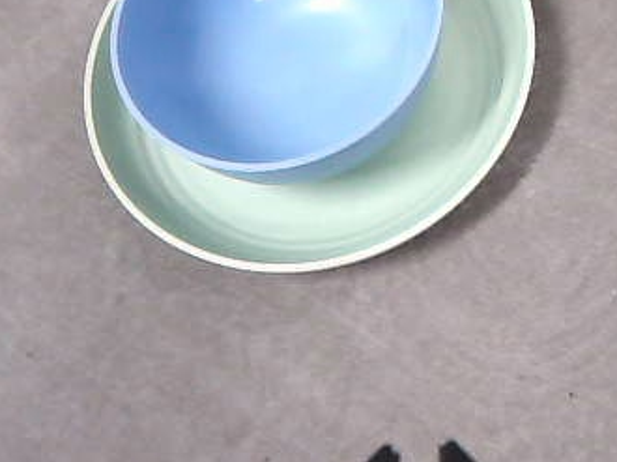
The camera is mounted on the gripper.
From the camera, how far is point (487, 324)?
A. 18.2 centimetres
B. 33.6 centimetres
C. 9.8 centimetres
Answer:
B. 33.6 centimetres
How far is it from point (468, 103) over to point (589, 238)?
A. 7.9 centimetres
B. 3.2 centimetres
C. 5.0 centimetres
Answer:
A. 7.9 centimetres
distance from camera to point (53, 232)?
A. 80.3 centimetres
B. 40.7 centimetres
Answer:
B. 40.7 centimetres
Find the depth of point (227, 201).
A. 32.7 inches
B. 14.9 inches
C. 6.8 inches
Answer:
B. 14.9 inches
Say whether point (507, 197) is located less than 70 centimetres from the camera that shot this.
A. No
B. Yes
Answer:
B. Yes
